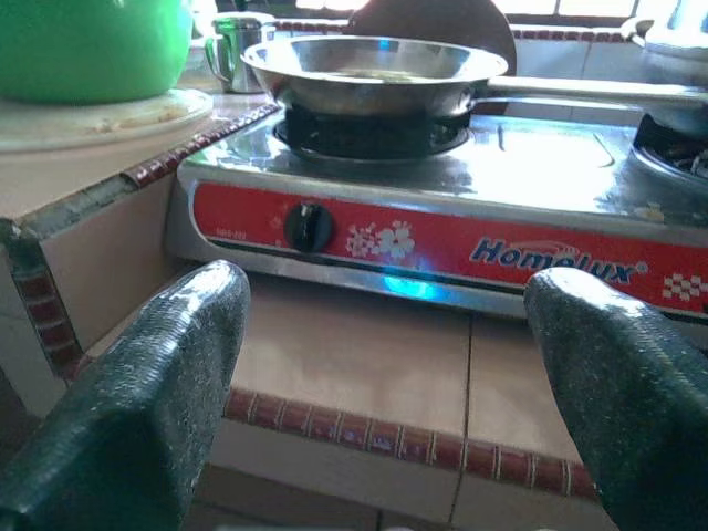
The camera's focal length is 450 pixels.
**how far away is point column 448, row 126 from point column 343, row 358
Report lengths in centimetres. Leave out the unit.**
25.1

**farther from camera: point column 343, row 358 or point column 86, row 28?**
point column 86, row 28

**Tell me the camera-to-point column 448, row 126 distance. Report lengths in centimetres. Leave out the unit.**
43.7

